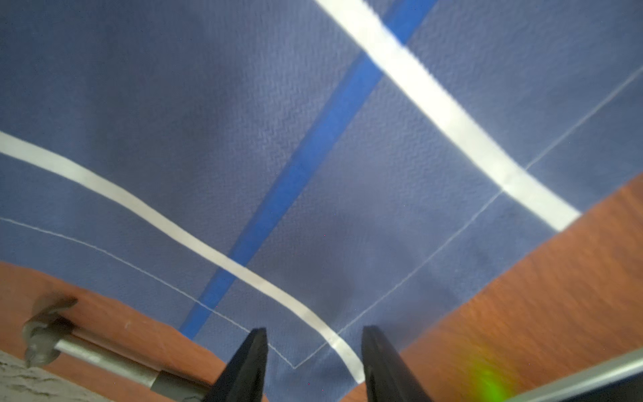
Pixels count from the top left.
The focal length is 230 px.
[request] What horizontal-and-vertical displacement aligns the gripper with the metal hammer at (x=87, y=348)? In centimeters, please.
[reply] Left: 16.0 cm, down: 6.6 cm
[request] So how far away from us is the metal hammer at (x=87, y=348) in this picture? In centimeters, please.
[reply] 15.5 cm
